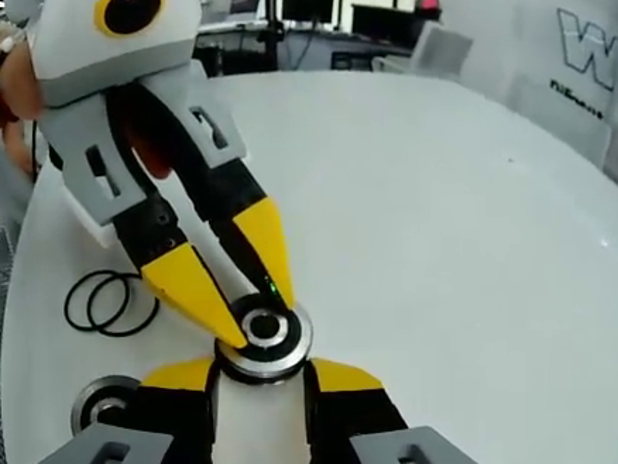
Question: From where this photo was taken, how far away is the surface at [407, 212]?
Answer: around 9.2 in

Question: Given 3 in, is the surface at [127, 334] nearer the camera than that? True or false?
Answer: false

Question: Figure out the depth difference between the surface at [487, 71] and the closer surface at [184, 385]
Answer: around 53.0 in

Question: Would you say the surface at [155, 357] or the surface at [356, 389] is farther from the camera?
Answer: the surface at [155, 357]

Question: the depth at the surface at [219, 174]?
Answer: around 4.6 in

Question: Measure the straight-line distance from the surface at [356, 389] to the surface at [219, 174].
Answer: around 3.8 in

